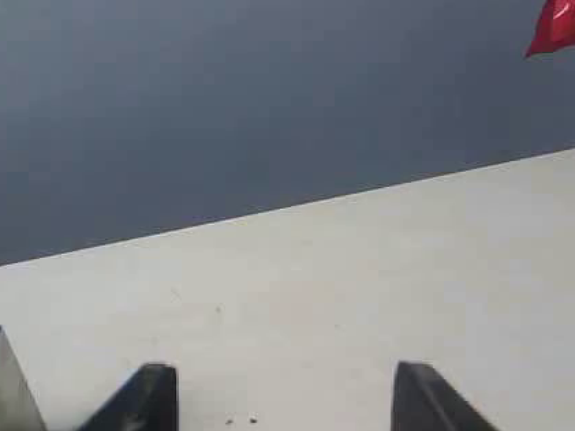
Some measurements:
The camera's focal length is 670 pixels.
Operator: Distance from the spot at (290, 44) to the spot at (115, 188), in centimeters? Digits only.
Robot: 27.8
Operator: Is the spot at (557, 248) further away from the camera than the spot at (290, 44)?
Robot: no
Operator: Depth to the spot at (189, 33), please. [centimeters] Digits only.
Robot: 77.7
Operator: Judging by depth only, is the spot at (178, 82) nearer to the viewer than the spot at (323, 319)?
Robot: no
Operator: What's the depth of the spot at (219, 8) in this frame, in centimeters? Digits only.
Robot: 77.1
Operator: How far from the camera would you say the spot at (115, 188) is, in centimeters? Digits only.
Robot: 84.0
Operator: For the log: distance between the spot at (219, 8) and the spot at (557, 248), in centimeters? Digits only.
Robot: 45.7
